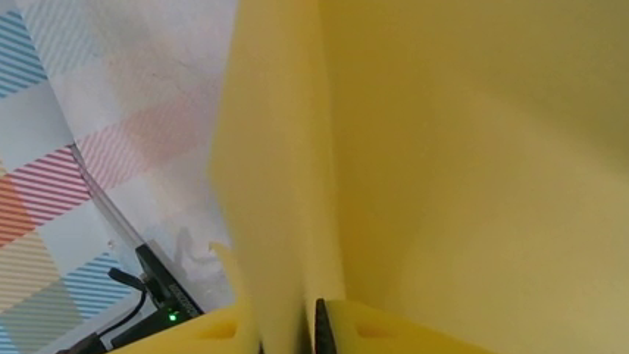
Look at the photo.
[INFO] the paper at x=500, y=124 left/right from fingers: 0.037 metres right.
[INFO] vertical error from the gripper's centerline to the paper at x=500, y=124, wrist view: 0.024 metres up.
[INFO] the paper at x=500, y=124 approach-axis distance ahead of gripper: 0.025 metres.
